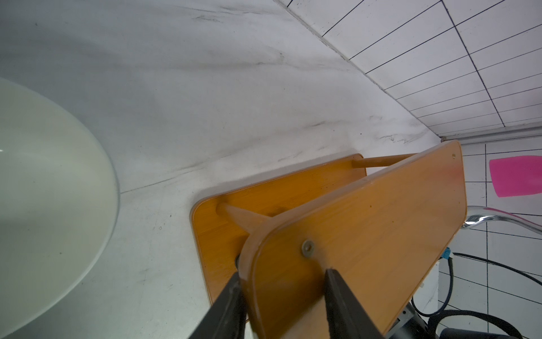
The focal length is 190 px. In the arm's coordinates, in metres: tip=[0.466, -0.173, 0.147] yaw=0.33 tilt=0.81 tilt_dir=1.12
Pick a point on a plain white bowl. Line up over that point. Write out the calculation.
Plain white bowl: pixel (59, 187)
Going straight down, the gripper lands at: (280, 278)
Offset right in the picture ~ -0.106 m
Offset up in the picture ~ 0.044 m
Picture right, in the arm's axes = (cos(yaw), sin(yaw)) = (cos(0.33), sin(0.33)) = (0.946, 0.324)
Picture up, in the arm's axes = (-sin(yaw), cos(yaw)) = (-0.324, 0.946)
Move = offset right * picture right + offset up * picture up = -0.106 * (0.946, 0.324) + 0.044 * (-0.324, 0.946) = (-0.115, 0.007) m
New position = tip + move = (0.466, -0.173) + (-0.115, 0.007) = (0.351, -0.166) m
Length of the move = sqrt((-0.115)**2 + 0.007**2) = 0.115 m
Lined up before the move (within 0.02 m)? 0.115 >= 0.02, so no
